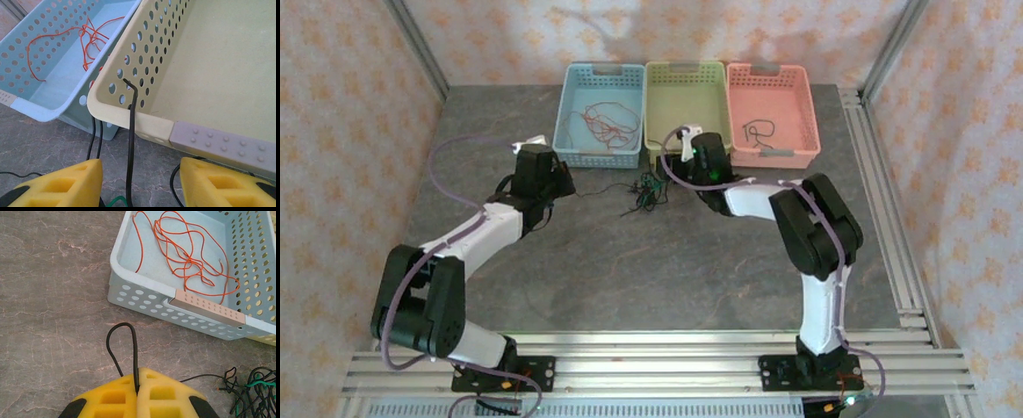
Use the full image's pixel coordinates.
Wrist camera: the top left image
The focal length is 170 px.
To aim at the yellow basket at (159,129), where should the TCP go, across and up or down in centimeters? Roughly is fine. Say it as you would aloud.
one centimetre to the right, two centimetres up
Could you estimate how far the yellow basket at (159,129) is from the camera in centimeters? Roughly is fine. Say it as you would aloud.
nine centimetres
